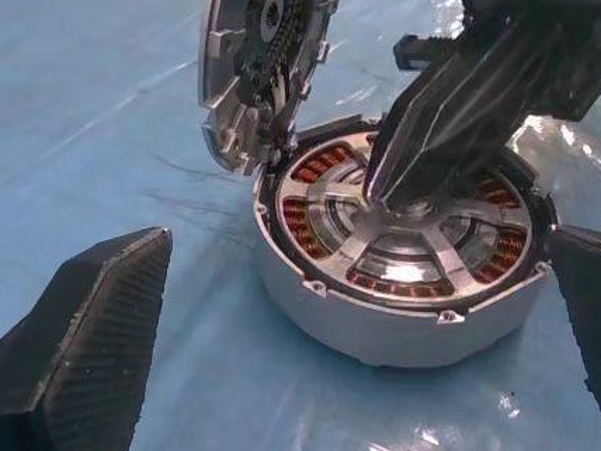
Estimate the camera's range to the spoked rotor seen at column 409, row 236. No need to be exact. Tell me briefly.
Estimated at 16 centimetres.
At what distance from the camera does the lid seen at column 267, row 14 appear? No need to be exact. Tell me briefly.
Looks like 15 centimetres.
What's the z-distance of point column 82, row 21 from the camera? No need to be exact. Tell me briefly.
Looks like 33 centimetres.
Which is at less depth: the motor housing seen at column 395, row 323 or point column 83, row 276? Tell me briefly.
Point column 83, row 276 is closer.
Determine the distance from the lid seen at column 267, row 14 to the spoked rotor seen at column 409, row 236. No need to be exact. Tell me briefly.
Approximately 8 centimetres.
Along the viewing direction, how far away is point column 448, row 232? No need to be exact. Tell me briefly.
Looks like 17 centimetres.
